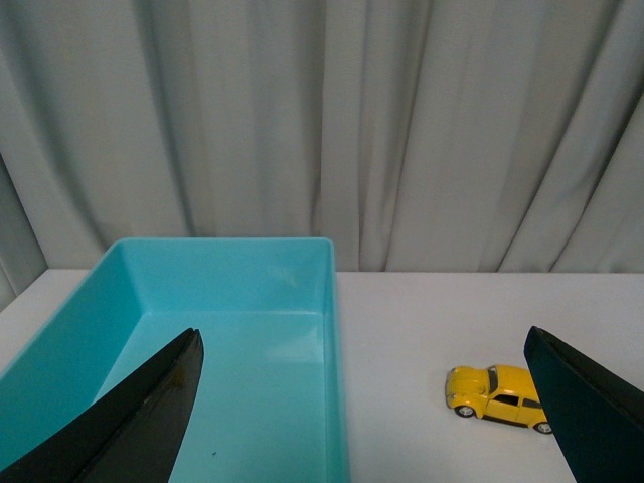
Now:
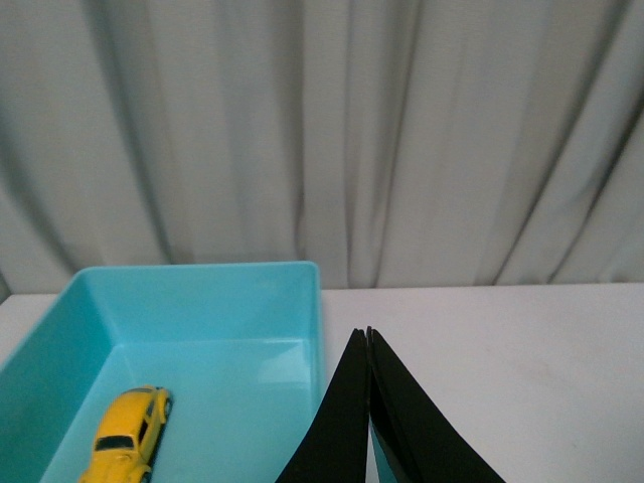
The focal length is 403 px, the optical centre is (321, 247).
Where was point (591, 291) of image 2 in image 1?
[590, 280]
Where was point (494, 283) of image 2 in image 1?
[497, 270]
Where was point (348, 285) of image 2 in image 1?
[359, 268]
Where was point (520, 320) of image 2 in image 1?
[521, 303]
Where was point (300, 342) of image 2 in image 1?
[315, 315]
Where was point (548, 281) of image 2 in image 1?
[549, 269]
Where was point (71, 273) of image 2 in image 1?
[106, 248]
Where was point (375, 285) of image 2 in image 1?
[384, 268]
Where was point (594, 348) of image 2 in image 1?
[590, 329]
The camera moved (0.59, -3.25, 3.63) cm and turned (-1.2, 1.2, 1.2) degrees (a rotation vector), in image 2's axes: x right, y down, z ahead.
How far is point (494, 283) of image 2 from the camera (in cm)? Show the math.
In image 1: (497, 270)
Lens distortion: small
Without the rotation = (497, 270) rotated by (1.2, -1.2, -1.2) degrees = (487, 258)
Disparity in y = 258 − 283 = -25 px
Pixels from centre = 258 − 247 = 11 px
Depth = (focal length × move down − pixels from centre × move ahead) ÷ disparity = (403 × (-3.25) − 11 × 3.63) ÷ (-25) = (-1309.75 − 39.93) ÷ (-25) = -1349.68 ÷ (-25) = 54.0 cm
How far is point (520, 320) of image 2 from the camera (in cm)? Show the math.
In image 1: (521, 303)
Lens distortion: small
Without the rotation = (521, 303) rotated by (1.2, -1.2, -1.2) degrees = (511, 290)
Disparity in y = 290 − 320 = -30 px
Pixels from centre = 290 − 247 = 43 px
Depth = (focal length × move down − pixels from centre × move ahead) ÷ disparity = (403 × (-3.25) − 43 × 3.63) ÷ (-30) = (-1309.75 − 156.09) ÷ (-30) = -1465.84 ÷ (-30) = 48.9 cm
